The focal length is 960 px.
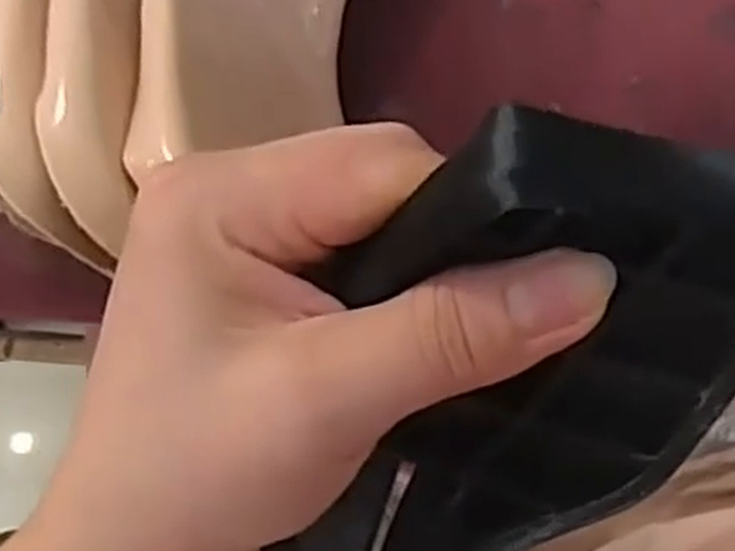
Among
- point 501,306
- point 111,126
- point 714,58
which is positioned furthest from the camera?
point 714,58

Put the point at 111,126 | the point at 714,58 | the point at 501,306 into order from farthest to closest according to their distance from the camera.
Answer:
the point at 714,58, the point at 111,126, the point at 501,306

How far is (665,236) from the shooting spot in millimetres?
171

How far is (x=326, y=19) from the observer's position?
0.327 meters

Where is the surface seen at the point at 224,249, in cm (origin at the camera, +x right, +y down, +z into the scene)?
(-2.5, -0.5, 17.8)

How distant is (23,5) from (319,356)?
160mm

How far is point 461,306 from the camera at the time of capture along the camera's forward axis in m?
0.172

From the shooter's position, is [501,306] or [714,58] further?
[714,58]

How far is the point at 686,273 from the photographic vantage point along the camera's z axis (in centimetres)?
17.5

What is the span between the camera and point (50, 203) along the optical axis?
0.838ft

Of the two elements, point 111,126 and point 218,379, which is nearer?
point 218,379

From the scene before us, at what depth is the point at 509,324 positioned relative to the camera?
172 millimetres

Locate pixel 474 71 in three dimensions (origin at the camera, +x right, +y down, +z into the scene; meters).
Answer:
(0.038, -0.071, 0.339)

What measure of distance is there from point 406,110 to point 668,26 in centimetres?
9.6

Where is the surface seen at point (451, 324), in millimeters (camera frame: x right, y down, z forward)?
(15, 9, 172)

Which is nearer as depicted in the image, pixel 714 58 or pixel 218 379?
pixel 218 379

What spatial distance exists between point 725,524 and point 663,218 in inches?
9.79

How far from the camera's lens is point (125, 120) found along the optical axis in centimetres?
27.4

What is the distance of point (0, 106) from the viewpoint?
26.4 cm

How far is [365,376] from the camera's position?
6.73 inches

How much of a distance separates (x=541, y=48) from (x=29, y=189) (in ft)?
0.583

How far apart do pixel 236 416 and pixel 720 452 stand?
1.003 feet
